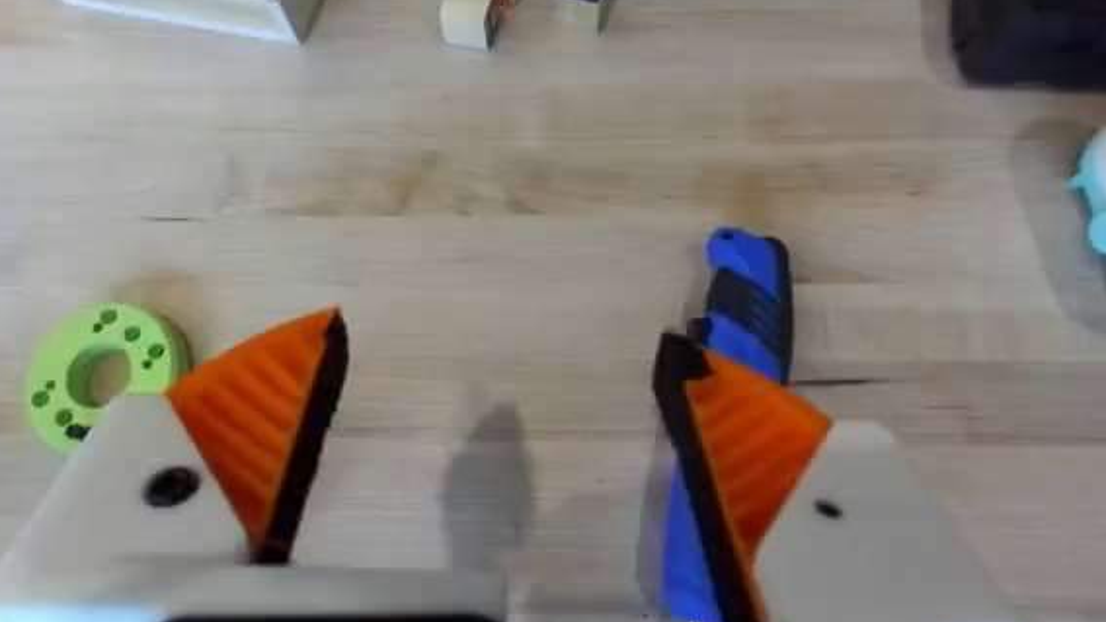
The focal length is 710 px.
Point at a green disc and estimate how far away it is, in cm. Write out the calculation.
Location: (114, 328)
Edge pixels: (27, 410), (165, 322)
Size in pixels = √((165 - 27)² + (410 - 322)²) = 164 px
Physical size ≈ 8.9 cm
Depth = focal length · physical size / size in pixels = 710 · 8.9 / 164 = 38.5 cm
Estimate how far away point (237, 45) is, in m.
0.492
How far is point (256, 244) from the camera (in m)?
0.443
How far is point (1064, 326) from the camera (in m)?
0.393
